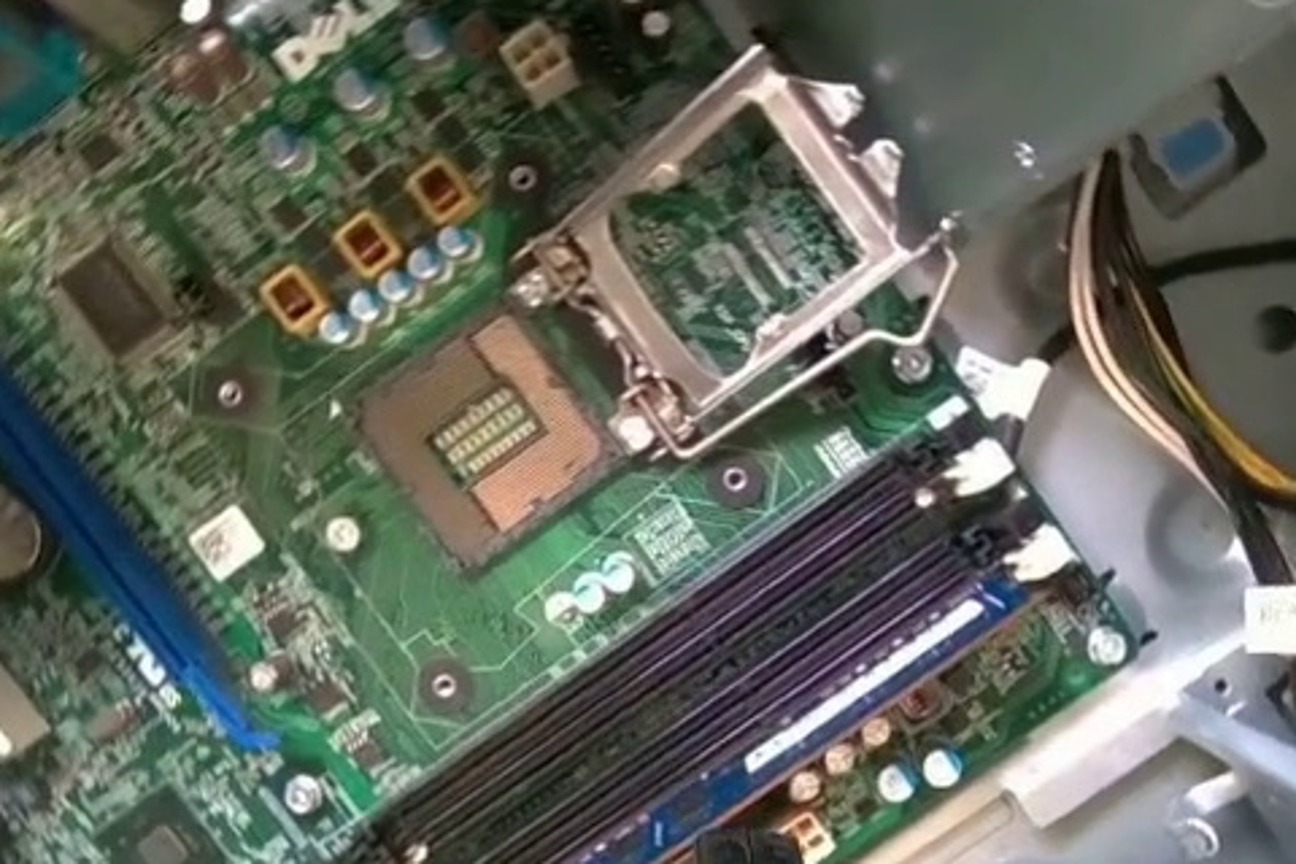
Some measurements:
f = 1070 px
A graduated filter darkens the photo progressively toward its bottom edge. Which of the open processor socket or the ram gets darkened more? the ram
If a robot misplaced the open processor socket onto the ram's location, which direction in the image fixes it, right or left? left
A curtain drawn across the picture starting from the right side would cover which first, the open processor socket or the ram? the ram
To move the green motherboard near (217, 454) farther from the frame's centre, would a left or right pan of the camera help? right
